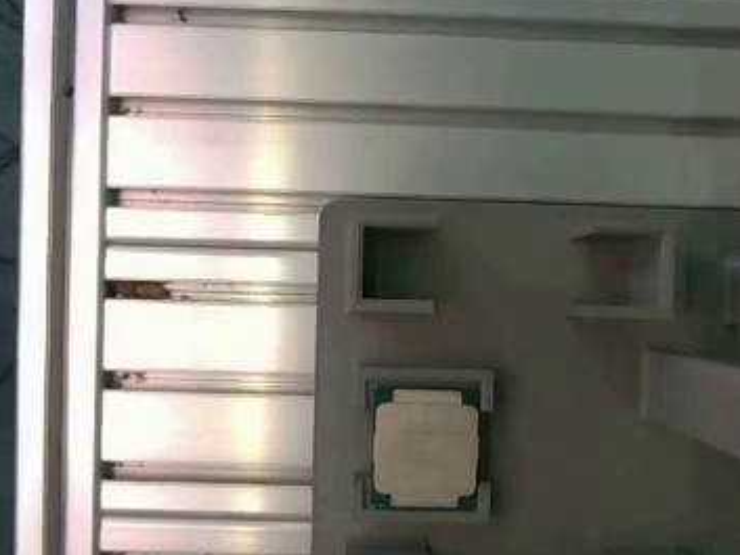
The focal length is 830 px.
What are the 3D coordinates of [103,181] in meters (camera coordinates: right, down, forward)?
(-0.115, -0.042, 0.365)

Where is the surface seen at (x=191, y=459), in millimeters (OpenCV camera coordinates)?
(-78, 80, 363)

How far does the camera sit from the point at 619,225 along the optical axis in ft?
1.05

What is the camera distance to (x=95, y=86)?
1.189ft

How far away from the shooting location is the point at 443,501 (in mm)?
342

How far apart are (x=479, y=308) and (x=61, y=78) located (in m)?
0.21

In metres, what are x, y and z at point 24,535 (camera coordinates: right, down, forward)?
(-0.150, 0.112, 0.360)

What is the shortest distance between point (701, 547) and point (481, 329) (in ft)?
0.45

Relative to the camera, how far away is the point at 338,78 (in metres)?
0.36

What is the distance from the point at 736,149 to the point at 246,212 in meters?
0.22

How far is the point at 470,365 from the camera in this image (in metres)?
0.36

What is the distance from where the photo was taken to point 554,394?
35.6 centimetres

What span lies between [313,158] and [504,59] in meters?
0.09

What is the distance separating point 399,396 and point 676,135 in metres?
0.17

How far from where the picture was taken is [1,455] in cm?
118.8

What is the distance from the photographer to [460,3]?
0.36 meters

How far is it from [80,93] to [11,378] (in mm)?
938

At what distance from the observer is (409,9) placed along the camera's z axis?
36.3cm
